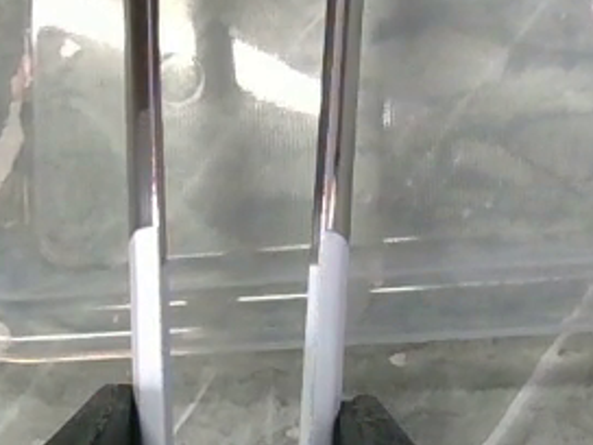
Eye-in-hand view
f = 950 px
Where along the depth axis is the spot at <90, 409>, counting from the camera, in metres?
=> 0.134 m
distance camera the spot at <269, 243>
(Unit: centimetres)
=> 19.3 cm
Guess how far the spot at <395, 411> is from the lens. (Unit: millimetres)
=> 184 mm
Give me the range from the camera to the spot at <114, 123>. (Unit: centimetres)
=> 20.1 cm
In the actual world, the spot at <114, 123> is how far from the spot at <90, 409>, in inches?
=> 3.3 in
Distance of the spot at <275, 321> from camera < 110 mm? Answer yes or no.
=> No
